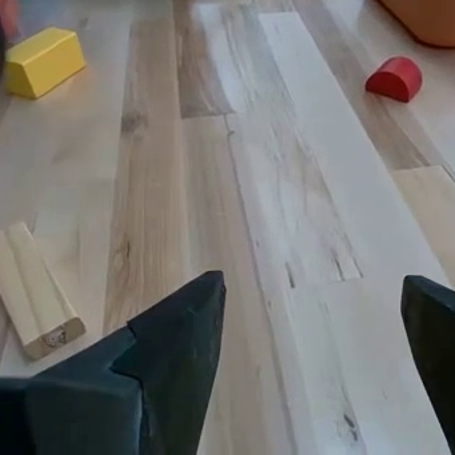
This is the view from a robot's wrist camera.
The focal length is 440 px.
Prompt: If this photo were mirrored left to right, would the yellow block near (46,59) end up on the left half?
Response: no

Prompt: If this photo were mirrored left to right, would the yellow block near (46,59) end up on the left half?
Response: no

